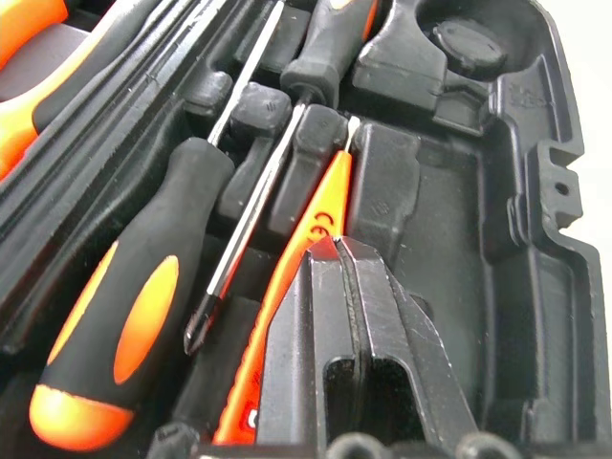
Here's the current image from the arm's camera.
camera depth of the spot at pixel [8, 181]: 9.2 cm.
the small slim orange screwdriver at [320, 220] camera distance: 11.1 cm.
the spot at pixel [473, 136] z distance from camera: 15.3 cm.
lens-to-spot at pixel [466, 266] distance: 12.7 cm.
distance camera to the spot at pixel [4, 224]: 8.8 cm.
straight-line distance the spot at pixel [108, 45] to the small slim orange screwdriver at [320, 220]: 9.3 cm.
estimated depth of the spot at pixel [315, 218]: 11.1 cm.
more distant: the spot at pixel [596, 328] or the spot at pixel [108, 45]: The spot at pixel [108, 45].
